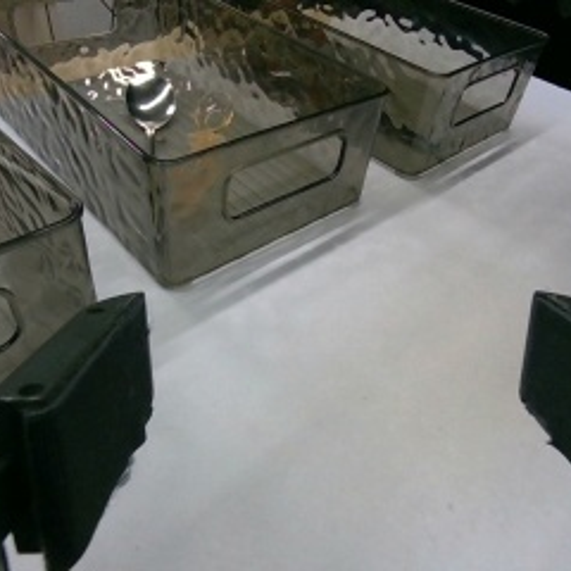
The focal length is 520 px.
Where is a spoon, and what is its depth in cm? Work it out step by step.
Position in the image: (151, 105)
Edge pixels: (132, 113), (175, 94)
Apparent size = √((175 - 132)² + (113 - 94)²) = 47 px
Real size ≈ 3.5 cm
Depth = focal length × real size / apparent size = 520 × 3.5 / 47 = 38.7 cm
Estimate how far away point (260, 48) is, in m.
0.358
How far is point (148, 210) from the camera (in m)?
0.238
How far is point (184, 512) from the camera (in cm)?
18.8
